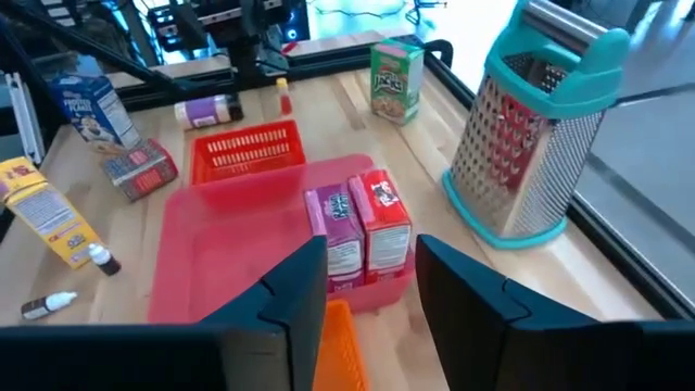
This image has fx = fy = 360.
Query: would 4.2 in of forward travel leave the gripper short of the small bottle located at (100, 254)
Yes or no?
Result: yes
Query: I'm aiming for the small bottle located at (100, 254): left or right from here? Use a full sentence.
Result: The small bottle located at (100, 254) is positioned to the gripper's left.
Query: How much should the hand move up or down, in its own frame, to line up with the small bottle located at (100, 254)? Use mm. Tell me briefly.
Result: You'd move 151 mm down.
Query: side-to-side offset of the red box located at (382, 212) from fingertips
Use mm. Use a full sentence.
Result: I need to move sideways to line up with the red box located at (382, 212), and the move is 21 mm right.
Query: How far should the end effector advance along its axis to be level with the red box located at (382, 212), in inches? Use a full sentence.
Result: Looking down the gripper's axis, the fingertips are behind the red box located at (382, 212) by 7.4 in.
